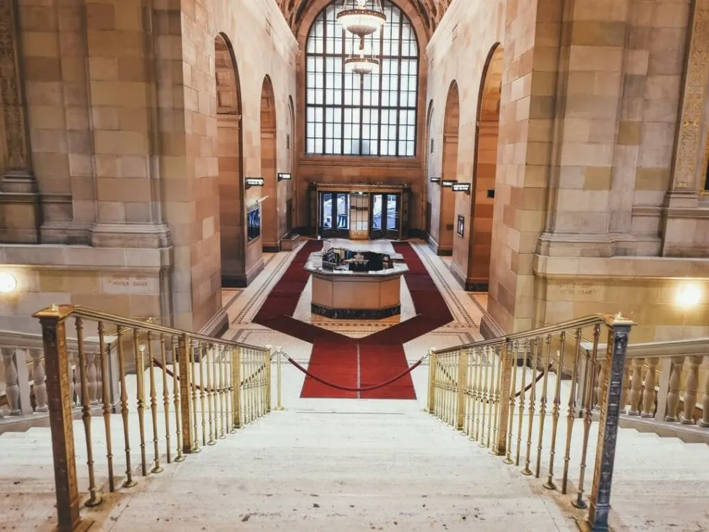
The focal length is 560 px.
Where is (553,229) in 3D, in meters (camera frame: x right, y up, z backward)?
(2.59, 0.47, -7.26)

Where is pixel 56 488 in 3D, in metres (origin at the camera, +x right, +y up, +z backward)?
(-1.29, -0.96, -2.41)

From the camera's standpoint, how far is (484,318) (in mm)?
9266

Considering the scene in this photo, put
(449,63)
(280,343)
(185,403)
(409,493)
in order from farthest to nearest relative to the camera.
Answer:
(449,63), (280,343), (185,403), (409,493)

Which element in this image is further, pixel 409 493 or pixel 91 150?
pixel 91 150

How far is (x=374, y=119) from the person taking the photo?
71.8 ft

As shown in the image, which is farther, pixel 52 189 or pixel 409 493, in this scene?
pixel 52 189

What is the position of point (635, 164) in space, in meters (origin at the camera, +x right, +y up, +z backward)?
(3.67, 1.32, -7.28)

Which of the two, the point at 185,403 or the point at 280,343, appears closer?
the point at 185,403

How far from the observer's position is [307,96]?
854 inches

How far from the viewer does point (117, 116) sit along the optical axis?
23.3 ft

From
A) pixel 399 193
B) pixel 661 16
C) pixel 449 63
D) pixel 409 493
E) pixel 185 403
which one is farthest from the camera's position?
pixel 399 193

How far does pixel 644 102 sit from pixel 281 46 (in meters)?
12.1

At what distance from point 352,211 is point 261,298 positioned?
10391 mm

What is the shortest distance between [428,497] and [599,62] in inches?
241

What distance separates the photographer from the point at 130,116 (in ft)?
23.4

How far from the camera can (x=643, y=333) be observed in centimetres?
753

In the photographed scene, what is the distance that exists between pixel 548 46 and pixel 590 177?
5.70 feet

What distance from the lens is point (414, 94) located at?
2158 cm

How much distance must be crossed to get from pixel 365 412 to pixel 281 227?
12.6 meters

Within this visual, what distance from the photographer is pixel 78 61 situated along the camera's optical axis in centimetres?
712

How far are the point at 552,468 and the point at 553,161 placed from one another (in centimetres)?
513

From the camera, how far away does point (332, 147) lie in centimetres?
2208
